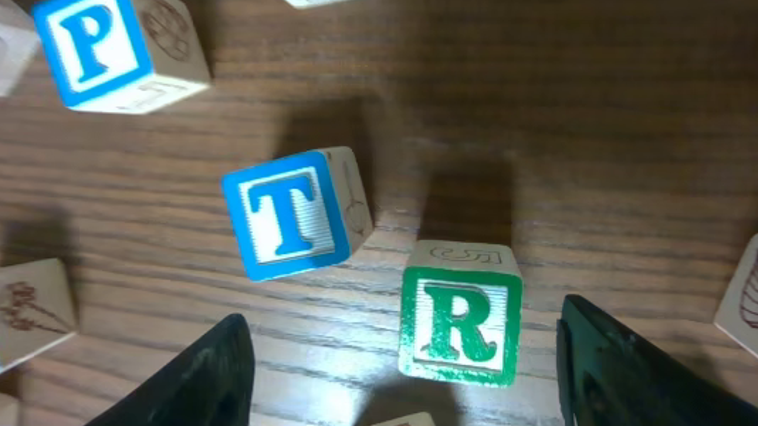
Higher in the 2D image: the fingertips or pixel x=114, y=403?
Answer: The fingertips.
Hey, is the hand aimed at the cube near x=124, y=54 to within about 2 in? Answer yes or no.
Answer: No.
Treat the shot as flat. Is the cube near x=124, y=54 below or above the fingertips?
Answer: Above.
